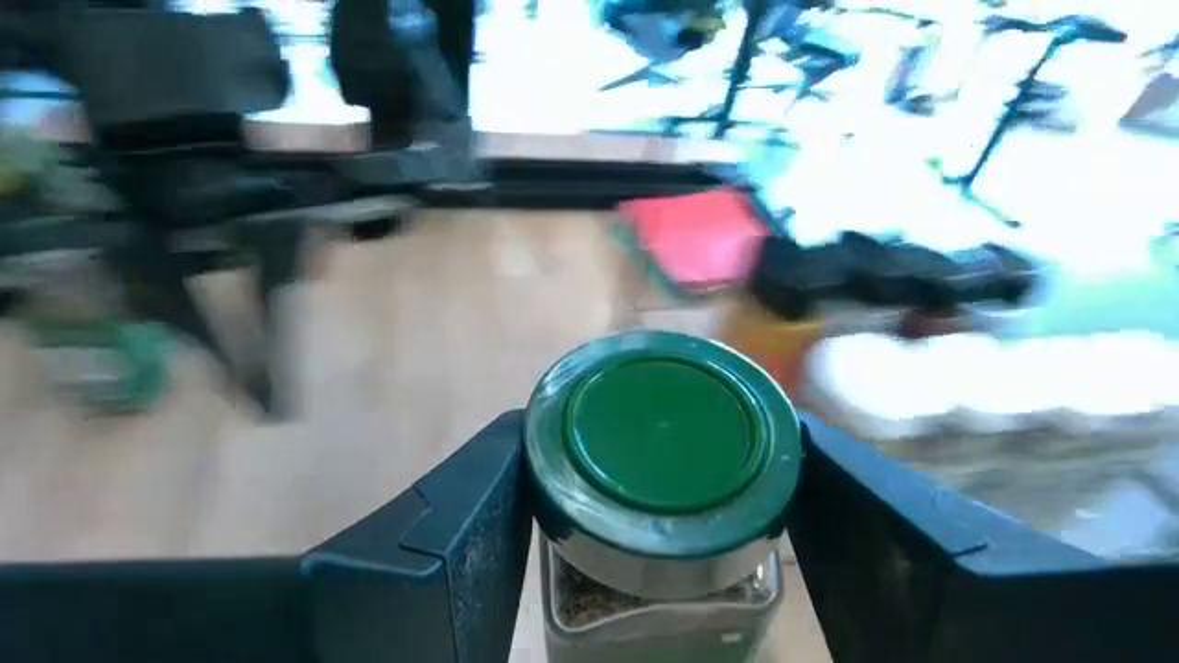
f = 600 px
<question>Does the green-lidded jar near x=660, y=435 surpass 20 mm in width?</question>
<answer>yes</answer>
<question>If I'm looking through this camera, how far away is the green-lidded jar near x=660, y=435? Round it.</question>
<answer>Roughly 9 cm from the viewpoint.</answer>
